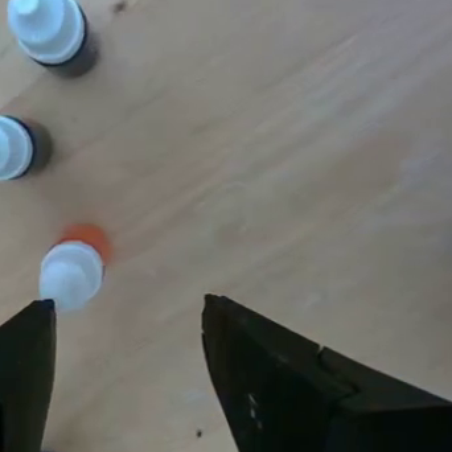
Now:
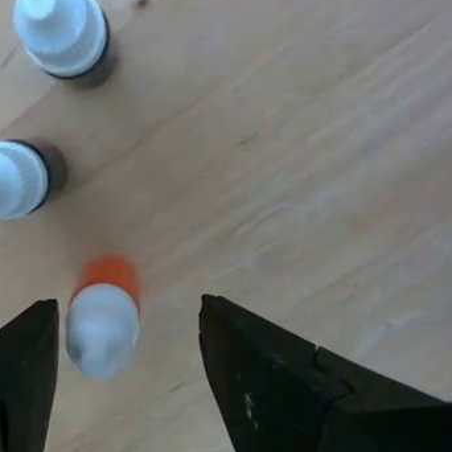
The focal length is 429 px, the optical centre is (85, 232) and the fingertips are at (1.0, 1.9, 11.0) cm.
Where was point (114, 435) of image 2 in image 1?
[84, 385]
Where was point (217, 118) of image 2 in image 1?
[181, 106]
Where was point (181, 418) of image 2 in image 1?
[147, 370]
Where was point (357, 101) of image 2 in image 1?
[299, 96]
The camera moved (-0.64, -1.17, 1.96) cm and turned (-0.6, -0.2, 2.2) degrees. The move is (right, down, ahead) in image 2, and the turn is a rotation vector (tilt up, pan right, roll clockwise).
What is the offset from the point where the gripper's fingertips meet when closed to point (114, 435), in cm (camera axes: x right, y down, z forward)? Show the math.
Match in image 1: (84, 385)
Lens distortion: small
With the camera's turn undone = (84, 385) rotated by (0.6, 0.2, -2.2) degrees = (91, 380)
Disparity in y = 380 − 435 = -55 px
Pixels from centre = 380 − 232 = 148 px
Depth = (focal length × move down − pixels from centre × move ahead) ÷ disparity = (429 × (-1.17) − 148 × 1.96) ÷ (-55) = (-501.93 − 290.08) ÷ (-55) = -792.01 ÷ (-55) = 14.4 cm
Right of the camera = (x − centre x) × depth ÷ focal length = (114 − 85) × 14.4 ÷ 429 = 1.0 cm
Down from the camera = (y − centre y) × depth ÷ focal length = (435 − 232) × 14.4 ÷ 429 = 6.8 cm
Offset = (right, down, depth) − fingertips = (1.0, 6.8, 14.4) − (1.0, 1.9, 11.0) = (0.0, 4.9, 3.4) cm
Between the fingers? no
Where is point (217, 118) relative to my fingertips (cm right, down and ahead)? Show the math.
Match in image 1: (181, 106)
Lens distortion: small
With the camera's turn undone = (181, 106) rotated by (0.6, 0.2, -2.2) degrees = (178, 97)
Disparity in x = 178 − 217 = -39 px
Pixels from centre = 178 − 85 = 93 px
Depth = (focal length × move right − pixels from centre × move ahead) ÷ disparity = (429 × (-0.64) − 93 × 1.96) ÷ (-39) = (-274.56 − 182.28) ÷ (-39) = -456.84 ÷ (-39) = 11.7 cm
Right of the camera = (x − centre x) × depth ÷ focal length = (217 − 85) × 11.7 ÷ 429 = 3.6 cm
Down from the camera = (y − centre y) × depth ÷ focal length = (118 − 232) × 11.7 ÷ 429 = -3.1 cm
Offset = (right, down, depth) − fingertips = (3.6, -3.1, 11.7) − (1.0, 1.9, 11.0) = (2.6, -5.0, 0.7) cm
Between the fingers? no
